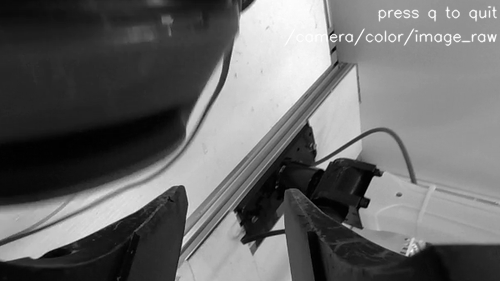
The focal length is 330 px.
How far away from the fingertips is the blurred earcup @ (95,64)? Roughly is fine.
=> 11cm
